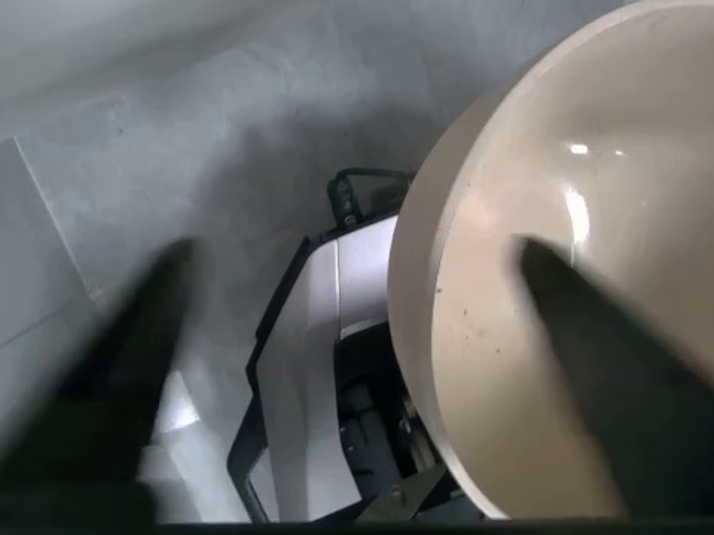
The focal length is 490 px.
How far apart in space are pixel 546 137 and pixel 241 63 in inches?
20.71

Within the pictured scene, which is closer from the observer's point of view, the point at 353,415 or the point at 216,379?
the point at 353,415

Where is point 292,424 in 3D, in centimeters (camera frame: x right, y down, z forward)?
(-7.3, 17.4, 53.1)

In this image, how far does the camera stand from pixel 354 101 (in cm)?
63.6

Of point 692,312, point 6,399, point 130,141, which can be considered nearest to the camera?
point 692,312

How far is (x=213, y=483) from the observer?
0.804 metres

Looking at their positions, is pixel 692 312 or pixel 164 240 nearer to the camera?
pixel 692 312

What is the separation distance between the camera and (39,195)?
61.6 cm

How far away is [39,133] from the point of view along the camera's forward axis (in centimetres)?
58.7

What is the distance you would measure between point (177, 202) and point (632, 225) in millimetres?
592

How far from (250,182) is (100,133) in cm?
20.0

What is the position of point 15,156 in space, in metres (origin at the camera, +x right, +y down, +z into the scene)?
(-0.439, -0.143, 0.589)

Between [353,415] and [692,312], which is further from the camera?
[353,415]

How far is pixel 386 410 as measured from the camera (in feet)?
1.804

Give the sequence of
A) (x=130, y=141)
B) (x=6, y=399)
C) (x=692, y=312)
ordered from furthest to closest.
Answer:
(x=130, y=141) > (x=6, y=399) > (x=692, y=312)

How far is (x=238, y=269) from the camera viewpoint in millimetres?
701

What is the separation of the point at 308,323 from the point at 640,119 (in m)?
0.375

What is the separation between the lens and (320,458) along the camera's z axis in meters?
0.546

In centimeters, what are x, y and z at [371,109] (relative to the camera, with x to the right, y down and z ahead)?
(1.7, -20.9, 64.3)

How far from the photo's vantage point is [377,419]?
0.548 meters

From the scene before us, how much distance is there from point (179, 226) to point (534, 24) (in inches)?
21.21

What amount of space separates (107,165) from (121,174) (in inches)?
0.77

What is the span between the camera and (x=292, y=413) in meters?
0.526
